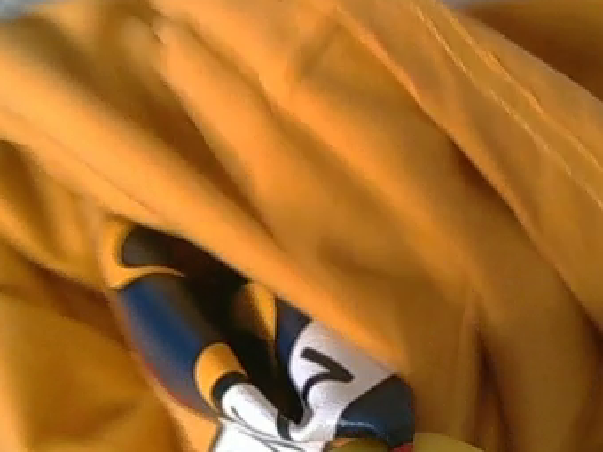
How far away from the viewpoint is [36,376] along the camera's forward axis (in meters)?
0.199

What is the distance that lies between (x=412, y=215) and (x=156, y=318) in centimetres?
5.2

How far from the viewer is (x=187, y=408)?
13.0 centimetres

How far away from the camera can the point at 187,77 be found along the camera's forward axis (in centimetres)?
13.9

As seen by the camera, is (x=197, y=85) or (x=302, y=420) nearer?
(x=302, y=420)

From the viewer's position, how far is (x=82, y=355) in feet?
0.673

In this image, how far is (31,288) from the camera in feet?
0.729

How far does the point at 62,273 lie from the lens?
0.730 ft

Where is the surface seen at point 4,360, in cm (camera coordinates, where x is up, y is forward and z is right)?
(-3.7, 20.1, -8.0)

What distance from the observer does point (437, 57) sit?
128mm

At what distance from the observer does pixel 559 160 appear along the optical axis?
124 mm

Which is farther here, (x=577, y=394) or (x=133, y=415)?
(x=133, y=415)

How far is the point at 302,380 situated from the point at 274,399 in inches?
0.48

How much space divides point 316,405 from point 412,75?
61 millimetres

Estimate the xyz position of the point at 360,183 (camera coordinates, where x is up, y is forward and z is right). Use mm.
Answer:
(7, 120, 10)

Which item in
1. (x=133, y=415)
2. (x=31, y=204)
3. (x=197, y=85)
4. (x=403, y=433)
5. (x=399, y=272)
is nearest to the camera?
(x=403, y=433)

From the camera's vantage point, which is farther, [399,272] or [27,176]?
[27,176]

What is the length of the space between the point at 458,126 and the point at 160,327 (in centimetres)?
6.6

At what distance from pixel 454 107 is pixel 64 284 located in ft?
0.482

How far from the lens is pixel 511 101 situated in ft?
0.415

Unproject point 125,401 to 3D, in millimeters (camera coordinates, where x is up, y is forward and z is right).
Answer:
(-48, 199, -48)

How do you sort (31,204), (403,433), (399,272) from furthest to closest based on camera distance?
1. (31,204)
2. (399,272)
3. (403,433)

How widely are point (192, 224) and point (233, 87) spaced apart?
27mm
